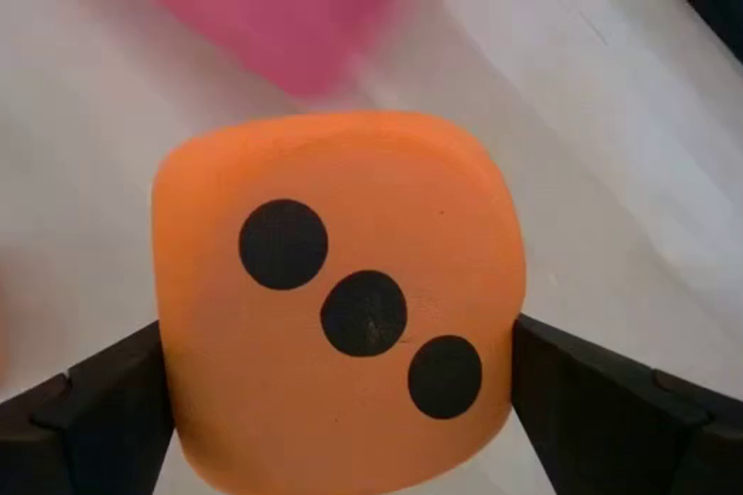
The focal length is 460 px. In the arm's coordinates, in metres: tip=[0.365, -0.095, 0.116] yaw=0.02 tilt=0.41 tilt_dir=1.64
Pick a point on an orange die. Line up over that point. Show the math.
Orange die: at (340, 264)
Where the gripper would land: (349, 334)
Gap right in the image ≈ -0.003 m
Gap up in the image ≈ 0.016 m
Image right, in the arm's axes = (cos(yaw), sin(yaw)) = (cos(0.02), sin(0.02)) = (1.000, 0.020)
Image up, in the arm's axes = (-sin(yaw), cos(yaw)) = (-0.020, 1.000)
Move = gap right × image right + gap up × image up = -0.003 × (1.000, 0.020) + 0.016 × (-0.020, 1.000) = (-0.003, 0.016) m
Target = tip + move = (0.365, -0.095) + (-0.003, 0.016) = (0.362, -0.079) m
Length of the move = √((-0.003)² + 0.016²) = 0.016 m
Already lined up (within 0.02 m)? 0.016 < 0.02, so yes
